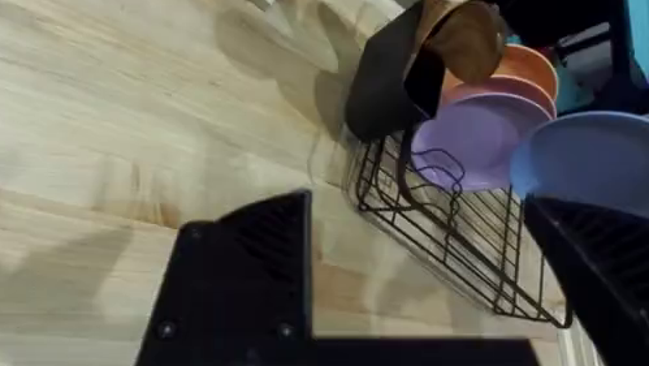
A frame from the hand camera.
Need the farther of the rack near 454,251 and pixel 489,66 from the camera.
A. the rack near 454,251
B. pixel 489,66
A.
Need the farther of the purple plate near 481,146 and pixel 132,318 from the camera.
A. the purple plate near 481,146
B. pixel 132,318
A.
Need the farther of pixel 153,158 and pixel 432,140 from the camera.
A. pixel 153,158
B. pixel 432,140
B.
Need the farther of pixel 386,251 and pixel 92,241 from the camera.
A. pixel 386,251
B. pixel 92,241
A.
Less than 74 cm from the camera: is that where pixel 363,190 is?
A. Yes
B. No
A.
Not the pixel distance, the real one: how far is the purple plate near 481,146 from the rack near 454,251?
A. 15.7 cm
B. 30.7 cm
A.
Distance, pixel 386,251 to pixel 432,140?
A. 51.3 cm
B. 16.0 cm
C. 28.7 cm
B.
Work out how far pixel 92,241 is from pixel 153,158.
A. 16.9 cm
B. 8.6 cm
B.
